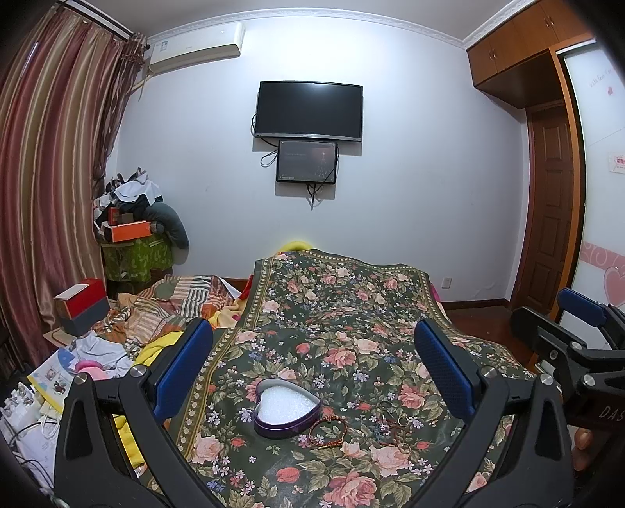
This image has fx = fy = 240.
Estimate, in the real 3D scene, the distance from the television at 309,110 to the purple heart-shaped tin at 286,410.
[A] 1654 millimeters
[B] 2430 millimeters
[A] 1654 millimeters

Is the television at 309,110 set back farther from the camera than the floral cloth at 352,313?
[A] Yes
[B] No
[A] Yes

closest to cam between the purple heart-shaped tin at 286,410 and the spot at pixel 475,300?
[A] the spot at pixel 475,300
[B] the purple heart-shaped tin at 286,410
[B] the purple heart-shaped tin at 286,410

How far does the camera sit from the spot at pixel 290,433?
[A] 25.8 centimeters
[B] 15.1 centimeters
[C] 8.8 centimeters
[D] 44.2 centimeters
[A] 25.8 centimeters

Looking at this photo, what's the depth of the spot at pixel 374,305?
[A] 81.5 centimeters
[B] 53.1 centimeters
[A] 81.5 centimeters

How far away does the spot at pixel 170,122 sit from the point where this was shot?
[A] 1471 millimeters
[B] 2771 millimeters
[A] 1471 millimeters

